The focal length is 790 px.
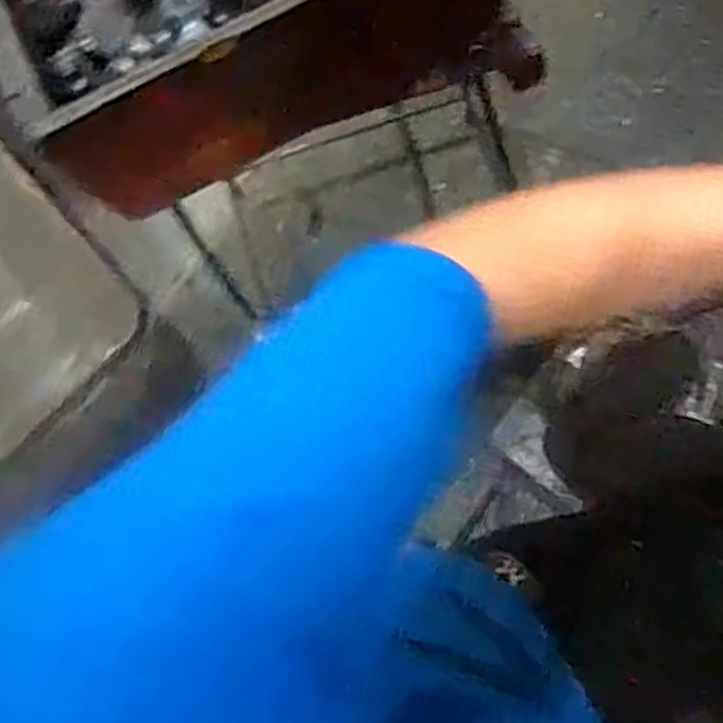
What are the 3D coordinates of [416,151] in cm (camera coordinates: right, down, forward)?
(5.7, -20.8, 73.7)

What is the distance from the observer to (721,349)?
107.1 cm

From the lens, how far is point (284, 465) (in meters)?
0.292

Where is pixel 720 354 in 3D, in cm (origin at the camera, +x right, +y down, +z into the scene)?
(50.8, -1.6, 106.5)

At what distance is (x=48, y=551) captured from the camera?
22.3cm

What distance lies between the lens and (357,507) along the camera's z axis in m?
0.311

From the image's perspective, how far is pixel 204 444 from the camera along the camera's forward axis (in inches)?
10.45

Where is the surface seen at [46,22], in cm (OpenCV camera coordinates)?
(-23.6, -26.3, 59.8)

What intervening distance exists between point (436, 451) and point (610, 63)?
1.277 metres

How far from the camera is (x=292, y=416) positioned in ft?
0.954

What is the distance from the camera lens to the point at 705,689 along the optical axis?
2.002ft

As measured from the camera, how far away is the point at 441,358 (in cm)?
31.8

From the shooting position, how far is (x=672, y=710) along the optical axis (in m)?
0.613
